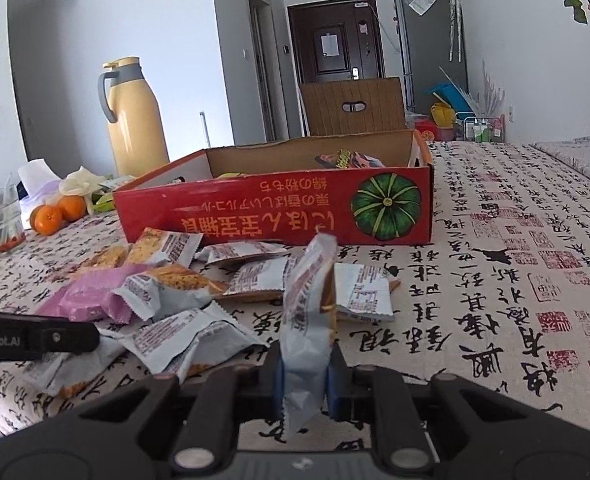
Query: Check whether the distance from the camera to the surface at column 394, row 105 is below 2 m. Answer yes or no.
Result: yes
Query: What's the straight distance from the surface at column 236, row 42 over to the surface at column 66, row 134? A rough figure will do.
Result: 207 cm
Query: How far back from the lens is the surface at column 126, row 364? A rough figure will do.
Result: 20 cm
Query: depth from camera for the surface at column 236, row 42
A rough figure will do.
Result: 301 cm
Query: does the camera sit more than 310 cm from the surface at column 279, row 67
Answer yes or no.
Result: yes
